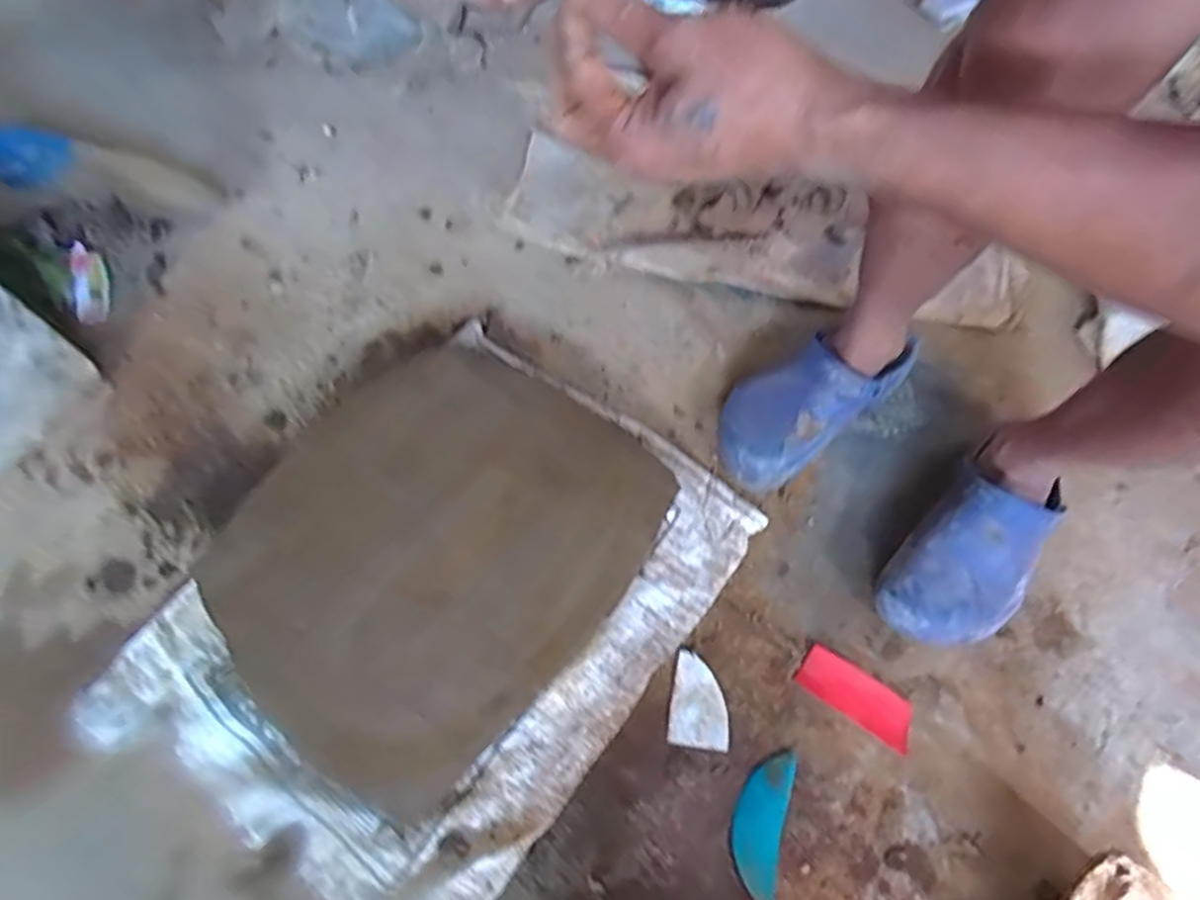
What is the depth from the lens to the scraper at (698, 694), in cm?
62.8
